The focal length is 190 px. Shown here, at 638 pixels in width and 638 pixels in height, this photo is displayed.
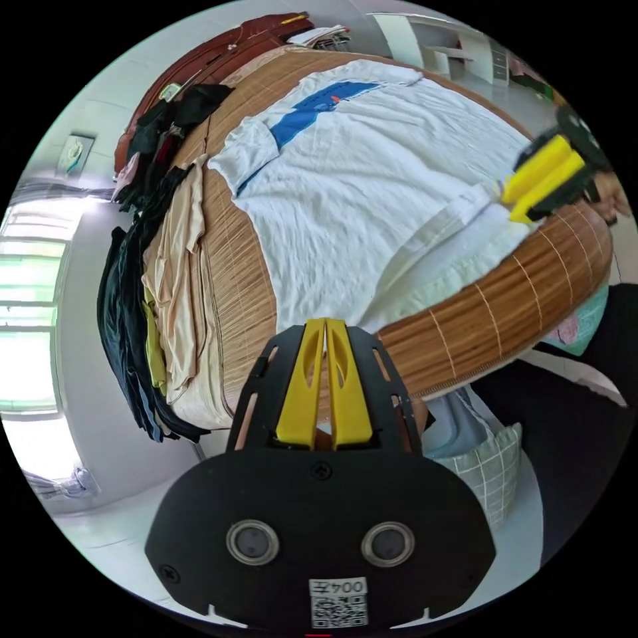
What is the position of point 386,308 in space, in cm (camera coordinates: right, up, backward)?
(6.8, 1.8, -19.2)

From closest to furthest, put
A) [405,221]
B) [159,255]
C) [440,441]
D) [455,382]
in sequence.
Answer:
[455,382] → [405,221] → [440,441] → [159,255]

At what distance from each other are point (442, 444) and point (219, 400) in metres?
0.47

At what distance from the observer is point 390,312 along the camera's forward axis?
0.624ft

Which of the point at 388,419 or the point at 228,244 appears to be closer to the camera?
the point at 388,419

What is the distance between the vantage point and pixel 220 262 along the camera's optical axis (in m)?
0.36

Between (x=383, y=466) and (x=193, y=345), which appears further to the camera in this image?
(x=193, y=345)

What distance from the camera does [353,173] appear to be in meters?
0.24

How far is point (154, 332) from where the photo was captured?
442 millimetres

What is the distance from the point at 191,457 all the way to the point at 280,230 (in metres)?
2.21

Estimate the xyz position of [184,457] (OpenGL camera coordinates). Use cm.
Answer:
(-135.6, -129.7, -125.5)

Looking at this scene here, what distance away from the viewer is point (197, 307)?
39.3cm

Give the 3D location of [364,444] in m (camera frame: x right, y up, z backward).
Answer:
(0.015, -0.044, -0.060)

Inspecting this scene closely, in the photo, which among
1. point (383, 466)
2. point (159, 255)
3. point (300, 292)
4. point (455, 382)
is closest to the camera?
point (383, 466)

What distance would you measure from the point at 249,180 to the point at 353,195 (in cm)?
26.4

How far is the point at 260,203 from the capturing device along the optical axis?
0.31 meters

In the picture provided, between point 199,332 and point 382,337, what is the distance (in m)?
0.40

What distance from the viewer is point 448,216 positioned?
0.18 metres

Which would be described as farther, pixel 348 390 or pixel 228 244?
pixel 228 244

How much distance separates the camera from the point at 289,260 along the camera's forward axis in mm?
277

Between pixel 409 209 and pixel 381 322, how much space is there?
0.517 feet

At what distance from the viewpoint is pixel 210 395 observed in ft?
1.05

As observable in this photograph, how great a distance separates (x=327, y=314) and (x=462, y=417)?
0.41 meters
